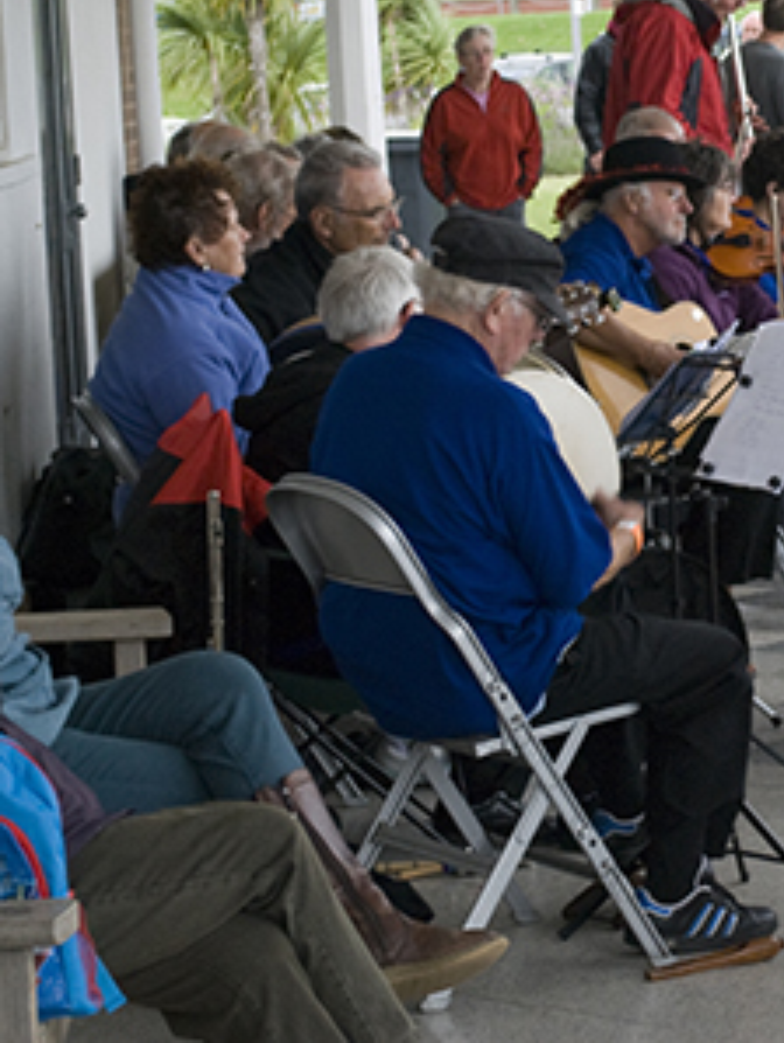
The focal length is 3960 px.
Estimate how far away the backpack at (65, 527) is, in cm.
891.1
